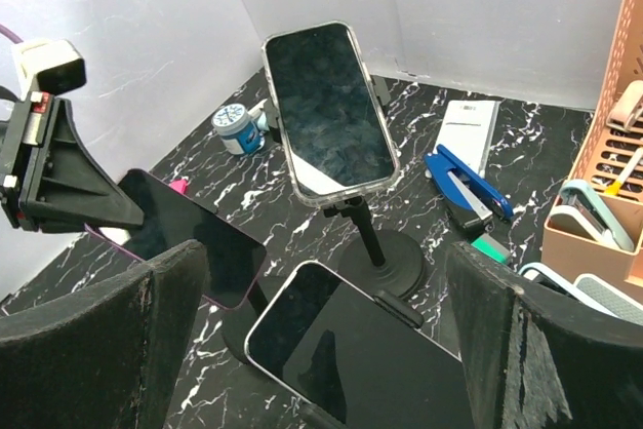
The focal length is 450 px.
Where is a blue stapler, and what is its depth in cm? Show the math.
Location: (471, 195)
Edges: (448, 209), (478, 175)
Apparent size = √((478 − 448)² + (209 − 175)²) = 45 px
Physical size ≈ 6.0 cm
Distance = focal length × physical size / apparent size = 450 × 6.0 / 45 = 60.0 cm
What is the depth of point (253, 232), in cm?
67.2
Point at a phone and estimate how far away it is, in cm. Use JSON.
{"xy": [359, 364], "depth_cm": 26.2}
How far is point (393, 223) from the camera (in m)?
0.615
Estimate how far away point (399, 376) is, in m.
0.264
